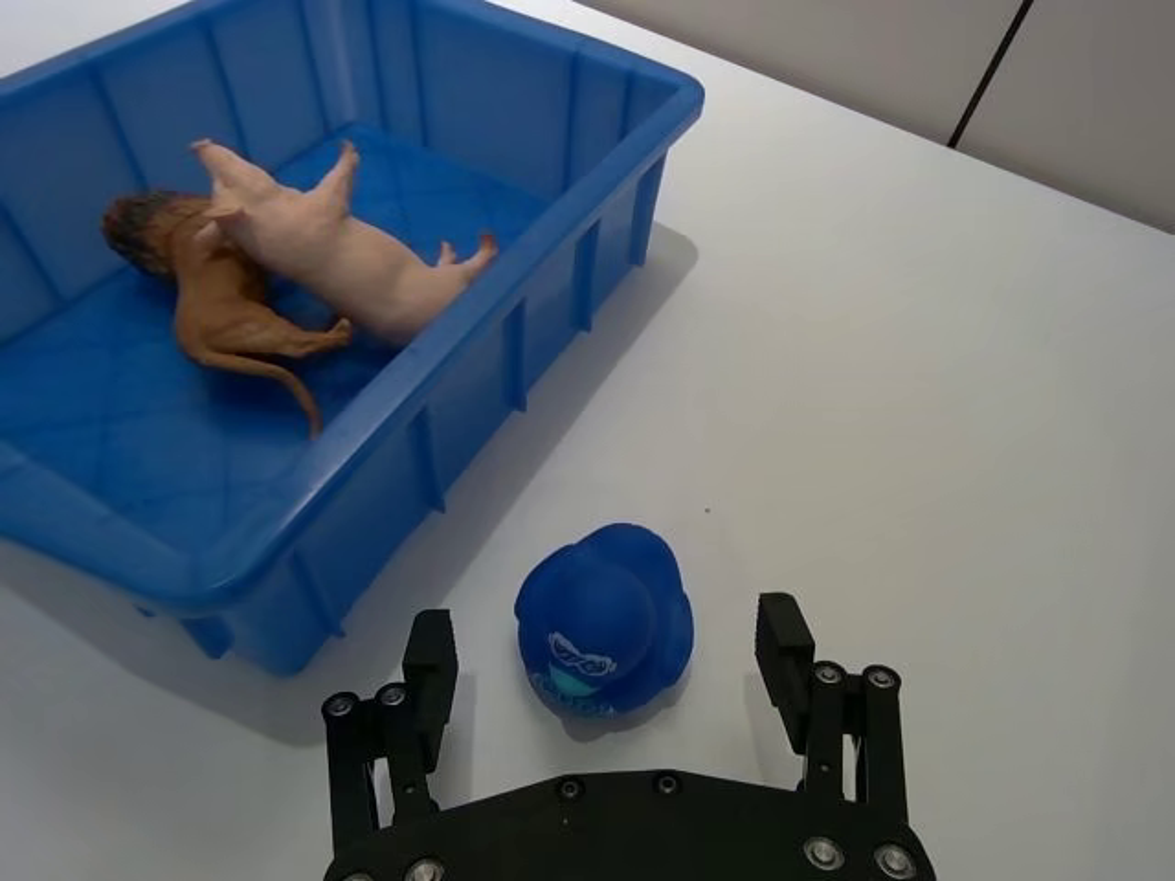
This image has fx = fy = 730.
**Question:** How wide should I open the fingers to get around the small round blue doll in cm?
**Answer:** Looks like 4.7 cm.

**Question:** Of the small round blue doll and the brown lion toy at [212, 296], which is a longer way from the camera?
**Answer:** The brown lion toy is farther.

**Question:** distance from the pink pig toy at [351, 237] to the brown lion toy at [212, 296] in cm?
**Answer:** It comes to 4.7 cm.

